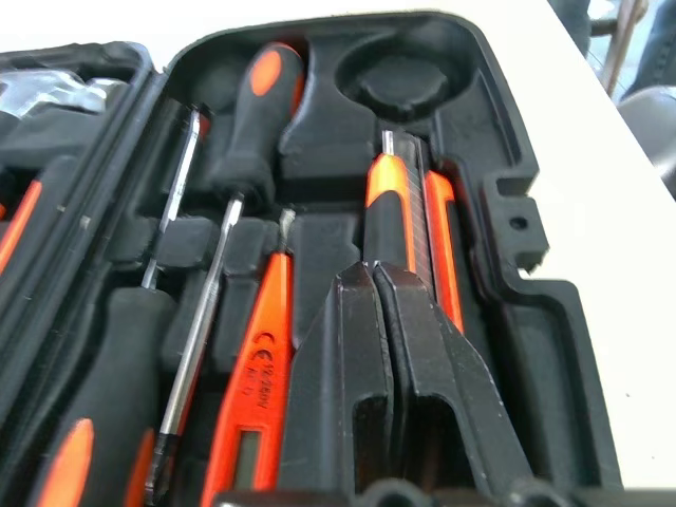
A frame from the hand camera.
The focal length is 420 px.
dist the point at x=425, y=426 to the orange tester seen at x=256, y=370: 6.1 centimeters
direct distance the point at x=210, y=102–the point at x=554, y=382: 17.5 centimeters
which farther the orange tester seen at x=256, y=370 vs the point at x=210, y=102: the point at x=210, y=102
